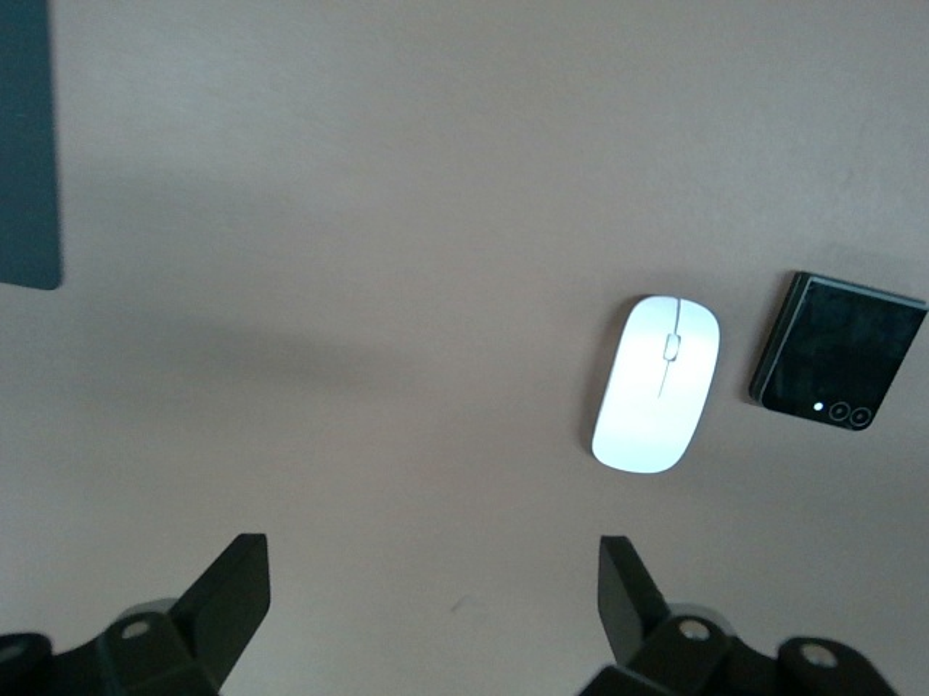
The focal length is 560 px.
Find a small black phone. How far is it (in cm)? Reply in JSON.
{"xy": [841, 357], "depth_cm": 32.6}
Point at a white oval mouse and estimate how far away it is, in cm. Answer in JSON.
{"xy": [655, 383], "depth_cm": 32.6}
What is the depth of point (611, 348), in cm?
34.6
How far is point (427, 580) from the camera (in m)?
0.397
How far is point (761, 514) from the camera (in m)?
0.371
